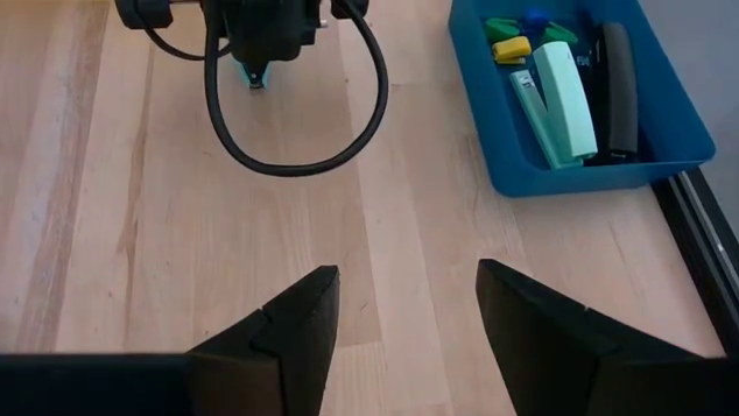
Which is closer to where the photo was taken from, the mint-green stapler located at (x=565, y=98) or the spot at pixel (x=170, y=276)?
The spot at pixel (x=170, y=276).
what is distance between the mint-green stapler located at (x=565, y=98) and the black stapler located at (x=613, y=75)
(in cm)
6.6 cm.
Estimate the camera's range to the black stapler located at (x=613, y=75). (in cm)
36.6 cm.
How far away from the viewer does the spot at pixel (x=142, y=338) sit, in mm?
276 mm.
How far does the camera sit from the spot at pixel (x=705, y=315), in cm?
33.6 cm.
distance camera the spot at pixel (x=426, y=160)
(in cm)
36.5 cm.
